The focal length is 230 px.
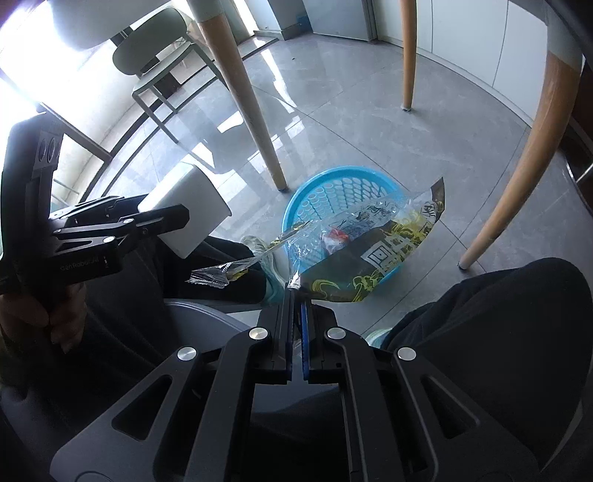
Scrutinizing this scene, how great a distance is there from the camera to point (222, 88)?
1274 millimetres

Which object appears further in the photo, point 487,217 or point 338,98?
point 338,98

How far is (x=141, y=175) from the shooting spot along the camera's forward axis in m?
1.23

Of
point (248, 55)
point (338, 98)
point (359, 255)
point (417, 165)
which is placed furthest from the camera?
point (248, 55)

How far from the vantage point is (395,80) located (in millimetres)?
859

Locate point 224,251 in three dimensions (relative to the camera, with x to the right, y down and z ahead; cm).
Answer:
(-17.0, 3.9, 52.8)

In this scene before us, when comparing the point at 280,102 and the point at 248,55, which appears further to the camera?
the point at 248,55

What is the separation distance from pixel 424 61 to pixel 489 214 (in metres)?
0.96

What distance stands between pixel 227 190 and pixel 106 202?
77.8cm

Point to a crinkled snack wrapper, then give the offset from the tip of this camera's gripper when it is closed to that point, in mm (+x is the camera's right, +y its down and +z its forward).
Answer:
[371, 256], offset (39, -25, -10)

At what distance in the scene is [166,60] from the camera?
0.85 meters

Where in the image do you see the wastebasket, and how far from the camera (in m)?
[297,211], 0.503 m

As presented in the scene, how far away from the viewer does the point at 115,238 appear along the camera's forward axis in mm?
92

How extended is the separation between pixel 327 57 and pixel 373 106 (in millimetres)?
584

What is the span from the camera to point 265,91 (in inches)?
42.67

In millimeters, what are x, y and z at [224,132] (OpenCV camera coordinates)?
(-367, -521, 1055)

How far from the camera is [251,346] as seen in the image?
0.07 m

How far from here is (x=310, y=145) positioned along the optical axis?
2.791 feet

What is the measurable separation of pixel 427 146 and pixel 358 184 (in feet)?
1.47
